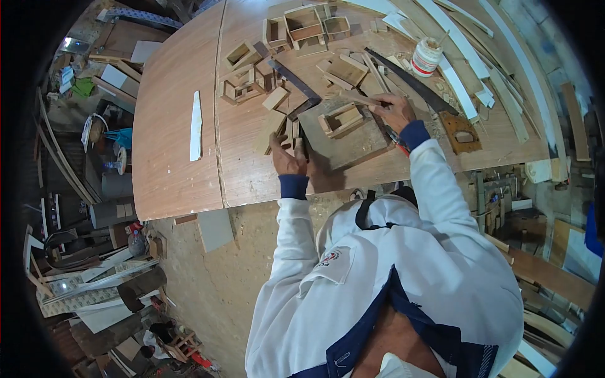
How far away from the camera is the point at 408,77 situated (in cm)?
45.4

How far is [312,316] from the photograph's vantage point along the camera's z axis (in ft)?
0.68

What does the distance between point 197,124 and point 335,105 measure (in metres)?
0.55

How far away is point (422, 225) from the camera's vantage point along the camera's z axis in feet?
1.27

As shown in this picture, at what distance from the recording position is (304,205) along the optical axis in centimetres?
44.2

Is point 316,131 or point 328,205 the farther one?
point 328,205

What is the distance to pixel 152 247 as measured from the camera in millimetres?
1615

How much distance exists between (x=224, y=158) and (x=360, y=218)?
500 millimetres

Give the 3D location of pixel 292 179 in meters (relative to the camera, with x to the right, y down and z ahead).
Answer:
(-0.046, -0.035, 0.433)

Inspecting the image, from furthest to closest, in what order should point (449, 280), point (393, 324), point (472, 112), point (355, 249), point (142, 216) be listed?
1. point (142, 216)
2. point (472, 112)
3. point (355, 249)
4. point (449, 280)
5. point (393, 324)

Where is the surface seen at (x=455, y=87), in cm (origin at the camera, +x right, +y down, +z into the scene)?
(43.3, -32.8, 40.0)

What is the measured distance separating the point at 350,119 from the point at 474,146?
0.40 metres

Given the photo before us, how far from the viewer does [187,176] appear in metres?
0.67

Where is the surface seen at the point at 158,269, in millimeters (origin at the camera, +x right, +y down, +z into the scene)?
(-2148, 1019, 1904)

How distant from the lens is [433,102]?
0.45 m

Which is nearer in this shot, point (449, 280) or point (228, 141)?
point (449, 280)

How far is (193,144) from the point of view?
64.5 cm

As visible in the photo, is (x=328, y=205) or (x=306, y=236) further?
(x=328, y=205)

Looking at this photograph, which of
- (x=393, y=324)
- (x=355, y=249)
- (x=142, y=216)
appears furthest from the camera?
(x=142, y=216)

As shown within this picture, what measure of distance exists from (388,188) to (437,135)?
801 millimetres

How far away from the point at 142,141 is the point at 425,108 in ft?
4.48

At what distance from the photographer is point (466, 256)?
0.697 ft

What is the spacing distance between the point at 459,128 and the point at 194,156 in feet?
3.03
